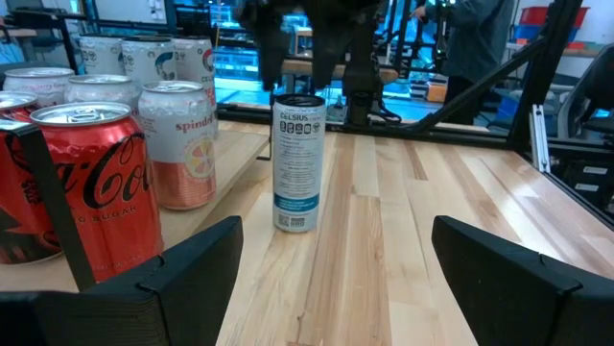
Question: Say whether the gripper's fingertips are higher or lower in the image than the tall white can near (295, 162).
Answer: lower

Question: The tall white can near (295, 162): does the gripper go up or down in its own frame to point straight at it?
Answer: down

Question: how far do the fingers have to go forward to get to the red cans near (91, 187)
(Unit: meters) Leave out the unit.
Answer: 0.081

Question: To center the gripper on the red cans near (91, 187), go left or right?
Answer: left

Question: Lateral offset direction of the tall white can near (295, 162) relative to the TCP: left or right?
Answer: left

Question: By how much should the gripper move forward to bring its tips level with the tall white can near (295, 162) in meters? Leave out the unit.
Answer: 0.217

